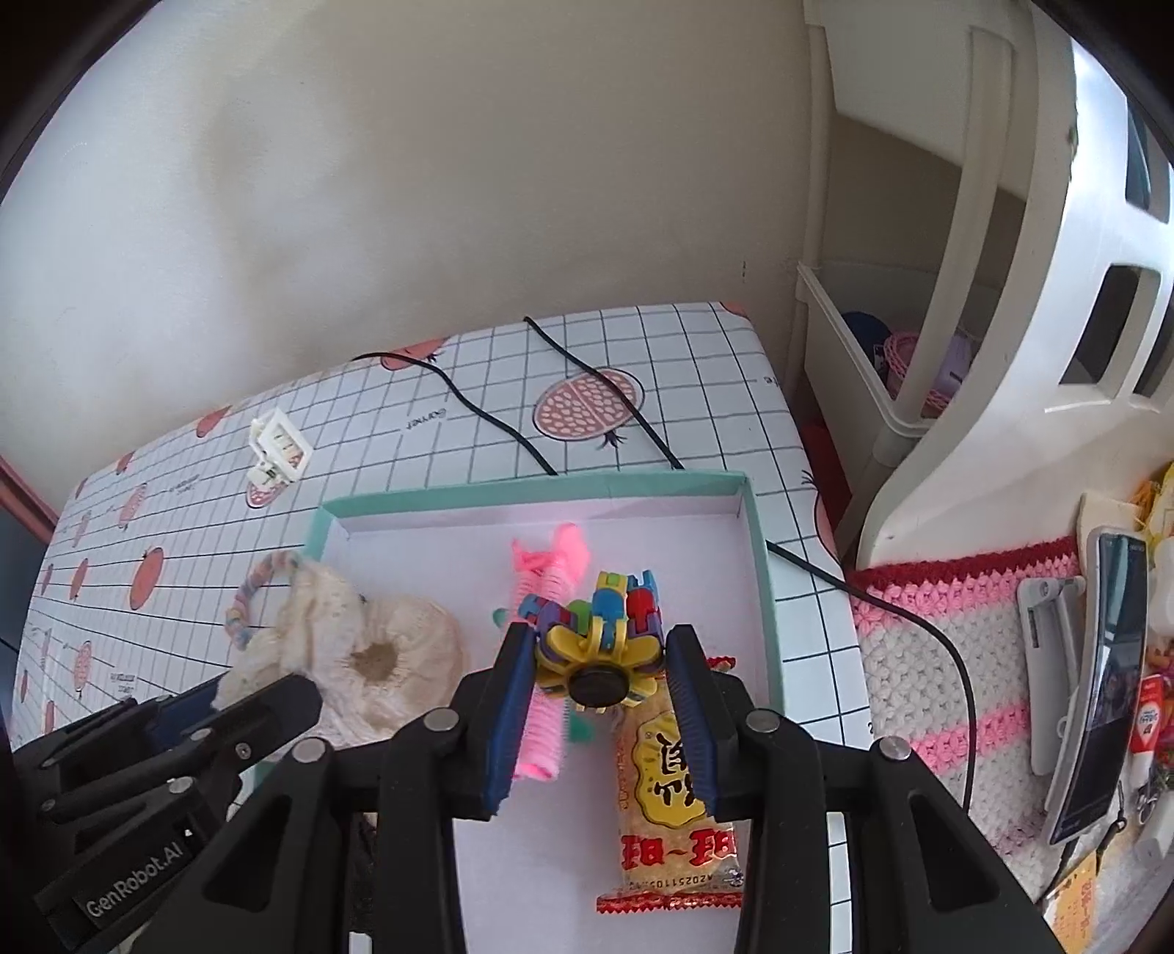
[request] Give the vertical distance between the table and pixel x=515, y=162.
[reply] 0.120 m
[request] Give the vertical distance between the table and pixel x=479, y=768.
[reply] 0.117 m
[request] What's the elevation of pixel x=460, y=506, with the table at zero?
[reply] 0.020 m
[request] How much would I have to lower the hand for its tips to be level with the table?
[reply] 0.068 m
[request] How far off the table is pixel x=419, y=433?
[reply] 0.000 m
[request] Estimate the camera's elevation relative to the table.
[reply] 0.196 m
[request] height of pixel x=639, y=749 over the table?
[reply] 0.032 m
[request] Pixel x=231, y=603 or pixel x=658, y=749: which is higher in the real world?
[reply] pixel x=658, y=749
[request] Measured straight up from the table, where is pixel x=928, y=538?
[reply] 0.021 m
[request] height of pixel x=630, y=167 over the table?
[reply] 0.100 m
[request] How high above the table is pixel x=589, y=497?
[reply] 0.021 m
